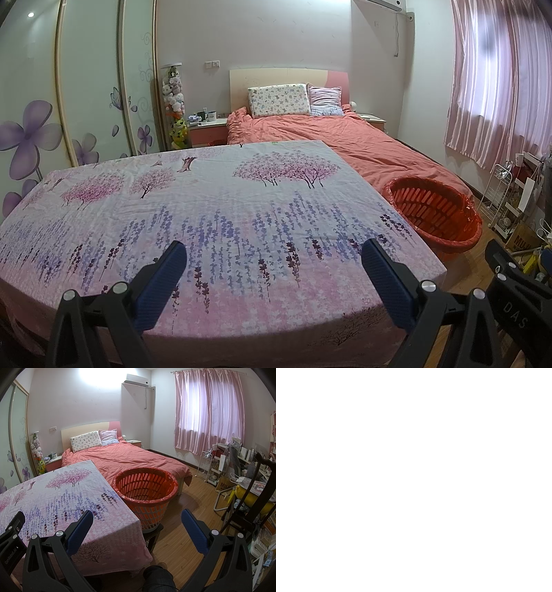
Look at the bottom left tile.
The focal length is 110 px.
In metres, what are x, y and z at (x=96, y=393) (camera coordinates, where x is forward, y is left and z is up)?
(1.726, 0.983, 2.039)

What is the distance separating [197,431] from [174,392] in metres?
1.26

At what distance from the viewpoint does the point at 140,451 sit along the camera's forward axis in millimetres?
1723

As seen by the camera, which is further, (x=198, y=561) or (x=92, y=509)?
(x=198, y=561)

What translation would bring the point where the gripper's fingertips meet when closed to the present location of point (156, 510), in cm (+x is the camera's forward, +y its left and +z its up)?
(23.3, -6.5, -6.9)

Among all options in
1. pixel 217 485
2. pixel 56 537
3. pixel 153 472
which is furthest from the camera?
pixel 217 485

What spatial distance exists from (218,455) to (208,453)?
8.93 inches

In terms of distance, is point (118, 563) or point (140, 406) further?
point (140, 406)

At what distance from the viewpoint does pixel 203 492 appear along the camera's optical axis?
1.51 m

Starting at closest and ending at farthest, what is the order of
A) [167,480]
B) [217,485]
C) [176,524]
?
[167,480] < [176,524] < [217,485]

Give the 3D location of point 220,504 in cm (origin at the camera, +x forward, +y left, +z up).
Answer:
(121.8, -122.7, -35.0)

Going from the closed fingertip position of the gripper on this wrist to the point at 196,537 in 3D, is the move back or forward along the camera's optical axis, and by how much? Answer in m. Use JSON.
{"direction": "back", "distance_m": 0.059}

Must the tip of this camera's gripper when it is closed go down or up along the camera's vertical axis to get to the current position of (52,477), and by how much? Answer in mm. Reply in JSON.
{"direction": "up", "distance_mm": 54}

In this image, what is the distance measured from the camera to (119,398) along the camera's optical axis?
2095mm

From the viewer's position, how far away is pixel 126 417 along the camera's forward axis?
2466 millimetres

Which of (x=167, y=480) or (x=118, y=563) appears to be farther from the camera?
(x=167, y=480)

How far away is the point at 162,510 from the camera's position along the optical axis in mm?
386

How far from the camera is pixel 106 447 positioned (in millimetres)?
2023

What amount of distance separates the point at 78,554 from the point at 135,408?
317.0 centimetres

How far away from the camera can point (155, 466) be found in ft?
3.74

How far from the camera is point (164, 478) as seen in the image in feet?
1.67

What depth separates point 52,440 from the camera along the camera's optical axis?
1641mm

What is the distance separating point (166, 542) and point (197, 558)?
358mm

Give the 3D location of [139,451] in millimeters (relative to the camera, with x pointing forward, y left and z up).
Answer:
(1698, -31, 469)

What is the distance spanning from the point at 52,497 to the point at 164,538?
968 mm

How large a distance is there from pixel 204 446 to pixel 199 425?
481 mm

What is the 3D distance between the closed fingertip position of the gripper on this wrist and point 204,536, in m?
0.09
